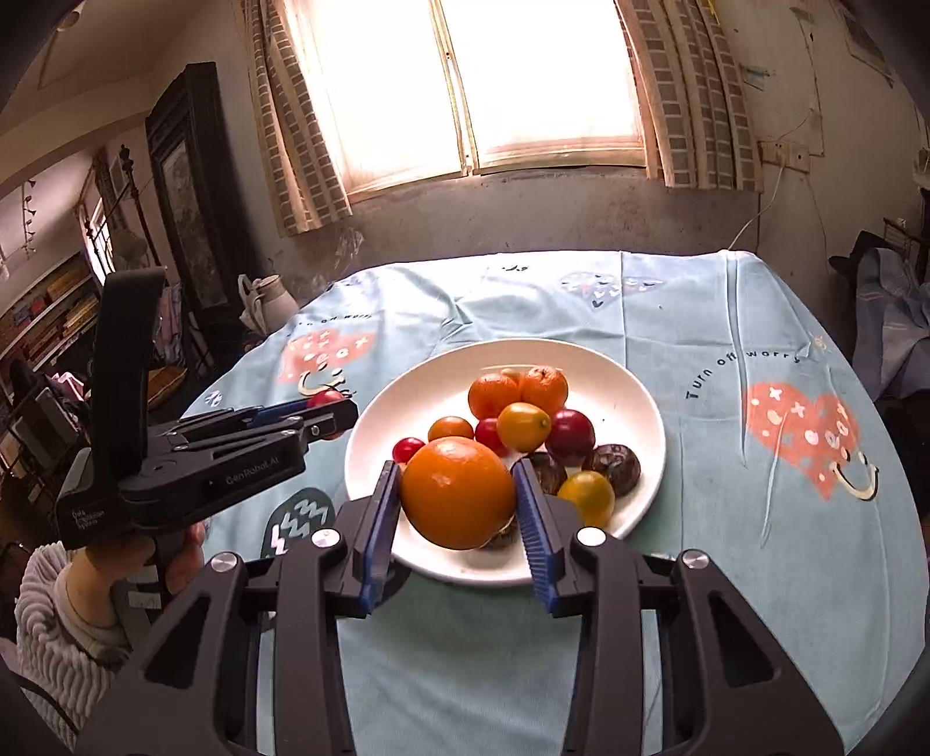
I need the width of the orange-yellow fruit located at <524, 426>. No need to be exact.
4 centimetres
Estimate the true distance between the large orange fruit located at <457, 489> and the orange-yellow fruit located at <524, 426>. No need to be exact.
15 centimetres
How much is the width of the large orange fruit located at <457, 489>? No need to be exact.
4 centimetres
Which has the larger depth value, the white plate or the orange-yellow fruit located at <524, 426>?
the white plate
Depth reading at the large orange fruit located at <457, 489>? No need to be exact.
11 centimetres
